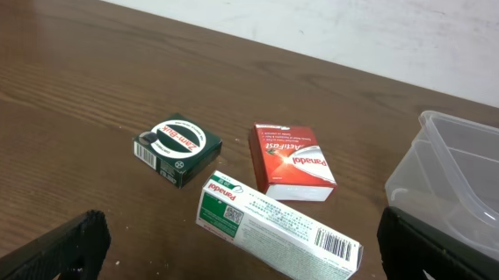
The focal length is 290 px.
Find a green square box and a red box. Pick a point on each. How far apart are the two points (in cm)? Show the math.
Green square box: pixel (177, 147), depth: about 27.9 cm
Red box: pixel (292, 169), depth: about 28.2 cm
Gap across the image: about 11.5 cm
Depth gap = 28.2 - 27.9 = 0.3 cm
Total distance = sqrt(gap across the image^2 + depth gap^2) = sqrt(11.5^2 + 0.3^2) = 11.5 cm
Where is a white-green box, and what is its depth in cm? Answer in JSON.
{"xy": [311, 253], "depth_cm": 19.7}
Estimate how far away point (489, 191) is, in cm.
31.1
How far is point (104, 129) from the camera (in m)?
0.316
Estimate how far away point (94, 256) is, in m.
0.088
